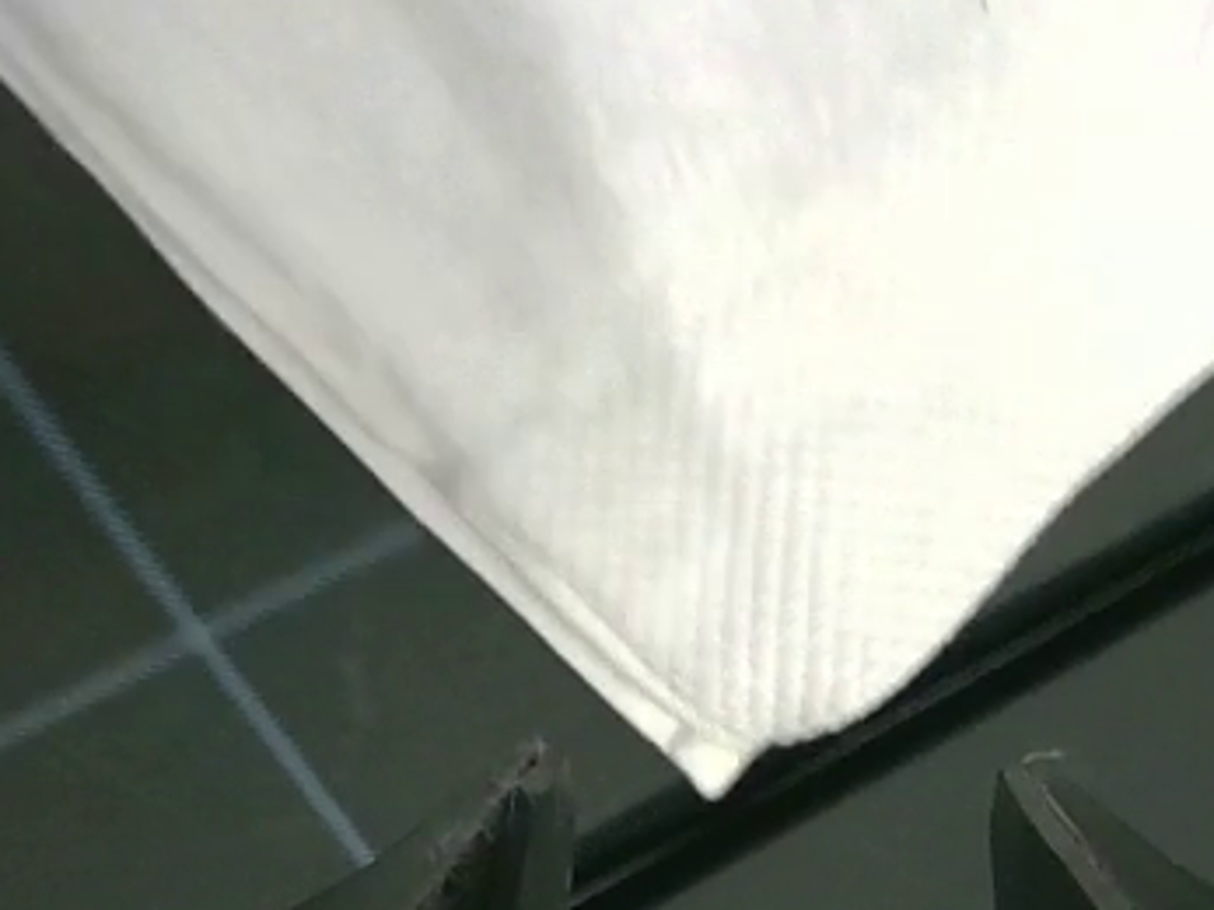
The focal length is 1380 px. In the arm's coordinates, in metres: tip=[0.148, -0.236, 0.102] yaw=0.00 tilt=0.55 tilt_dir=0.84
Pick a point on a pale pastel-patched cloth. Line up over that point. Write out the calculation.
Pale pastel-patched cloth: pixel (732, 173)
Going straight down, the gripper lands at: (586, 514)
Offset right in the picture ≈ 0.025 m
Offset up in the picture ≈ 0.051 m
Picture right, in the arm's axes = (cos(yaw), sin(yaw)) = (cos(0.00), sin(0.00)) = (1.000, 0.000)
Picture up, in the arm's axes = (-sin(yaw), cos(yaw)) = (0.000, 1.000)
Move = offset right * picture right + offset up * picture up = 0.025 * (1.000, 0.000) + 0.051 * (0.000, 1.000) = (0.025, 0.051) m
New position = tip + move = (0.148, -0.236) + (0.025, 0.051) = (0.173, -0.185) m
Length of the move = sqrt(0.025^2 + 0.051^2) = 0.057 m
Already lined up (within 0.02 m)? 0.057 >= 0.02, so no
